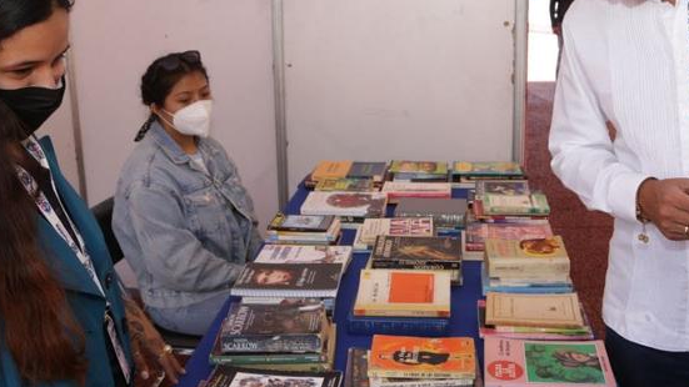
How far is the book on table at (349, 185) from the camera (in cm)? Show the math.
Opposite edges: (313, 185), (377, 186)
Real size: about 22.3 cm
Size in pixels = sqrt((377 - 313)^2 + (186 - 185)^2) = 64 px
Focal length: about 710 px
Distance from the camera = focal length * real size / size in pixels = 710 * 22.3 / 64 = 247.4 cm
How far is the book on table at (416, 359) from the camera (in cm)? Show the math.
Opposite edges: (368, 356), (476, 359)
Real size: about 20.5 cm
Size in pixels = sqrt((476 - 368)^2 + (359 - 356)^2) = 108 px
Distance from the camera = focal length * real size / size in pixels = 710 * 20.5 / 108 = 134.8 cm
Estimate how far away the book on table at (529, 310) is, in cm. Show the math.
Opposite edges: (485, 309), (581, 311)
Real size: about 20.8 cm
Size in pixels = sqrt((581 - 485)^2 + (311 - 309)^2) = 96 px
Distance from the camera = focal length * real size / size in pixels = 710 * 20.8 / 96 = 153.8 cm
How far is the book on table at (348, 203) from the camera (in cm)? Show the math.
Opposite edges: (302, 204), (385, 207)
Real size: about 27.0 cm
Size in pixels = sqrt((385 - 302)^2 + (207 - 204)^2) = 83 px
Distance from the camera = focal length * real size / size in pixels = 710 * 27.0 / 83 = 231.0 cm
